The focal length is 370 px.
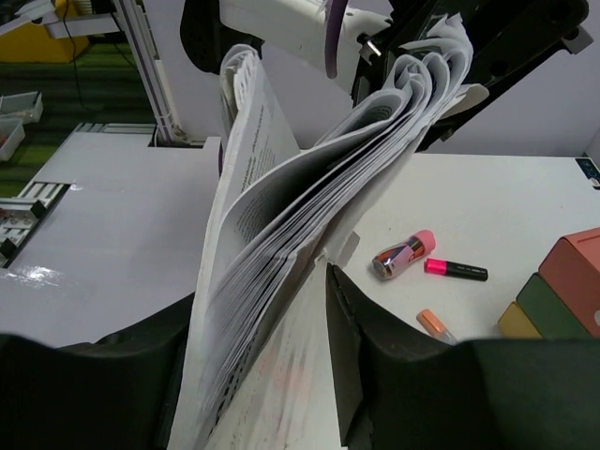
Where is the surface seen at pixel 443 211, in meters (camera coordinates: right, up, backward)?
(0.299, 0.040, -0.763)

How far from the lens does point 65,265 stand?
69.8cm

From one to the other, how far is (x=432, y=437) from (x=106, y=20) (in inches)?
37.39

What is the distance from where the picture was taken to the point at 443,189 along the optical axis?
2.644 feet

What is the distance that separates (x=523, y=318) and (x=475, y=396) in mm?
588

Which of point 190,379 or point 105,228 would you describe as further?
point 105,228

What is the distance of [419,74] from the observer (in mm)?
169

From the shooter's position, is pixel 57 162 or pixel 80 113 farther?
pixel 80 113

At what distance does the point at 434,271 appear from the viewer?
657 mm

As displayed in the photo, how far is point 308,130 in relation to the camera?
93.0cm

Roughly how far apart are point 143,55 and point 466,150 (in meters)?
0.798

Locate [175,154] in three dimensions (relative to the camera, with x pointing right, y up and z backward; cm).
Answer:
(-31.1, 19.0, -91.5)

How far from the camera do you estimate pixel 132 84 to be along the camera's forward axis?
2.672 m

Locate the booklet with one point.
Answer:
(272, 216)

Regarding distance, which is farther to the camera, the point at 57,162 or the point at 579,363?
the point at 57,162

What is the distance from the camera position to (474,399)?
1.27 inches

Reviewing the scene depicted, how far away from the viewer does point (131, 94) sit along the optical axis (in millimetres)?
2575

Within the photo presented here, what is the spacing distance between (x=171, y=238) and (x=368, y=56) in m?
0.598
